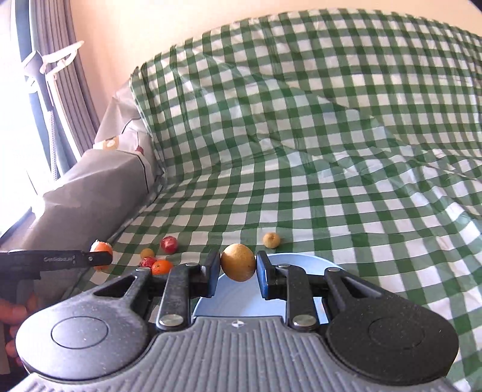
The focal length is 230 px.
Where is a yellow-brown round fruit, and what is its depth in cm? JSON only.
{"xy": [238, 263], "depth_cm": 12.8}
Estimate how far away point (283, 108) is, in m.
0.55
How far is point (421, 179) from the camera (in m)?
0.35
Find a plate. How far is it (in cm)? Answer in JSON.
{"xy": [235, 298], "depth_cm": 27.6}
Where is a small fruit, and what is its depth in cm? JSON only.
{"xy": [168, 242], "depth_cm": 38.3}
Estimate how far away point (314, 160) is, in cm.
48.8
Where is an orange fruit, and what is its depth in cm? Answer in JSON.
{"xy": [161, 267], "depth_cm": 32.5}
